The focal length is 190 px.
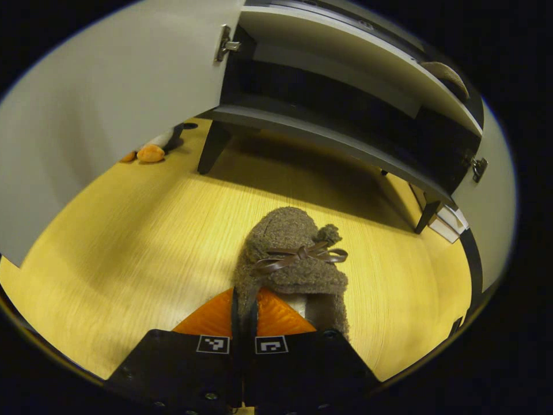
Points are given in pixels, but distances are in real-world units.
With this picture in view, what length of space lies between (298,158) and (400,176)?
0.765 ft

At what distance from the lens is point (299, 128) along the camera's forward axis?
8.22 inches

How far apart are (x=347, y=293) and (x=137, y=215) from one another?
0.283 meters

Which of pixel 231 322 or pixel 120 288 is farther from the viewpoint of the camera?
pixel 120 288

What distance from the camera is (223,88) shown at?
0.221 meters

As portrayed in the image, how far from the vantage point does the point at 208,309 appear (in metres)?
0.097

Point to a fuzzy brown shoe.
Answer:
(294, 253)

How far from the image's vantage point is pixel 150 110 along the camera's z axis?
87mm

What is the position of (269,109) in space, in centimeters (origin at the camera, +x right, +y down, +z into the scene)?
(-0.6, -17.6, 25.3)

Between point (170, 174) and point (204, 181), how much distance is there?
59 mm

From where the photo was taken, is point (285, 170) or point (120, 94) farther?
point (285, 170)

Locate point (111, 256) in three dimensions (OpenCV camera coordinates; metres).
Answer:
(-0.175, 0.060, 0.132)

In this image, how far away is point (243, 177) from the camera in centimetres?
29.6

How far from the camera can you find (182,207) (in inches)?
8.44

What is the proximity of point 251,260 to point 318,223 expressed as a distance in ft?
0.510

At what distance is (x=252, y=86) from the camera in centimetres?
34.8

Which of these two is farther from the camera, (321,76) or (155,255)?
(321,76)

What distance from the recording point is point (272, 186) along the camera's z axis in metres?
0.299
